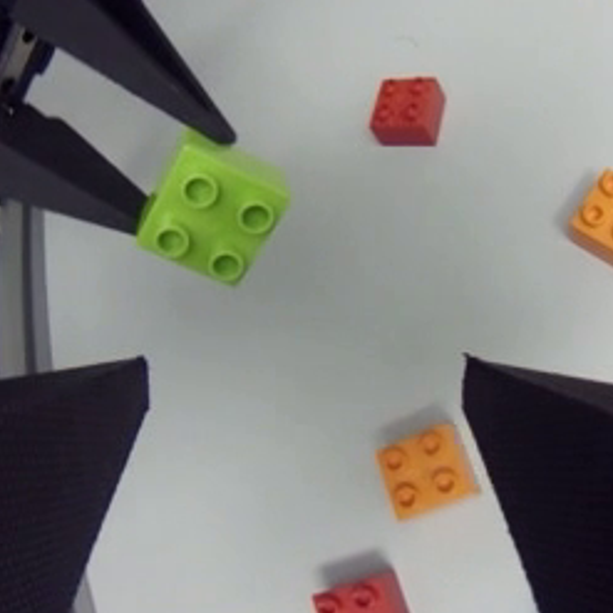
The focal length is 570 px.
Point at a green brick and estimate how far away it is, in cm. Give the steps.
Location: (217, 204)
Edges: (163, 184), (267, 236)
Apparent size = √((267 − 163)² + (236 − 184)²) = 116 px
Real size ≈ 3.0 cm
Distance = focal length × real size / apparent size = 570 × 3.0 / 116 = 14.7 cm
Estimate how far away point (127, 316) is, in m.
0.34
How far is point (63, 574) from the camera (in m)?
0.07
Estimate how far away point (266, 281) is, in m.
0.30
